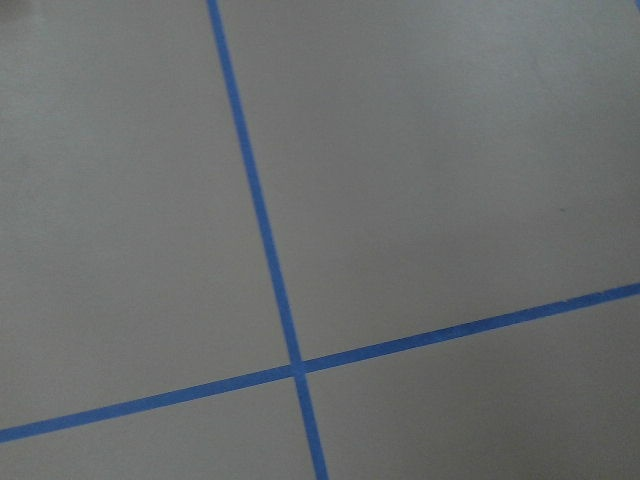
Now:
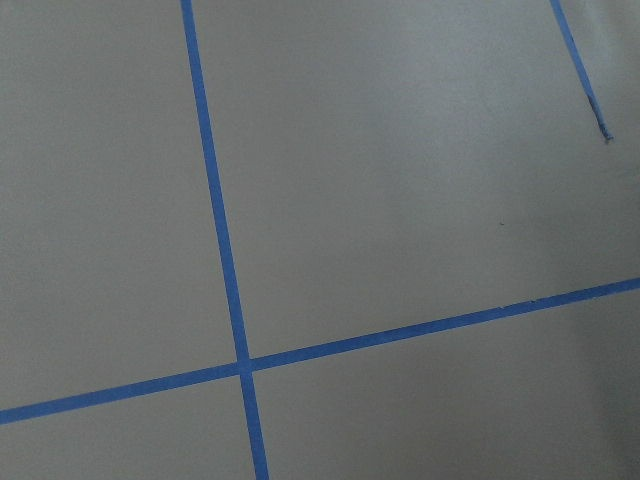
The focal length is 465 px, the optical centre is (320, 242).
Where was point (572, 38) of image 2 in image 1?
out of view
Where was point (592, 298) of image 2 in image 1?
out of view
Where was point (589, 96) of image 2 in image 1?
out of view
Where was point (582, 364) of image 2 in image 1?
out of view
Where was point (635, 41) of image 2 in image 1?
out of view
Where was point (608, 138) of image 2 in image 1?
out of view
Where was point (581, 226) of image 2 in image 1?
out of view
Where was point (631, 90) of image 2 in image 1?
out of view
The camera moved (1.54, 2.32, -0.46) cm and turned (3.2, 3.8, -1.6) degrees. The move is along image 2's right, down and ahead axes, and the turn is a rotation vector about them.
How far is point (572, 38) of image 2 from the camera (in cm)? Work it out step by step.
In image 1: out of view, so can't triangulate
Depth ≈ 50.9 cm
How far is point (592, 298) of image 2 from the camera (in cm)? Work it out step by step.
In image 1: out of view, so can't triangulate
Depth ≈ 43.6 cm
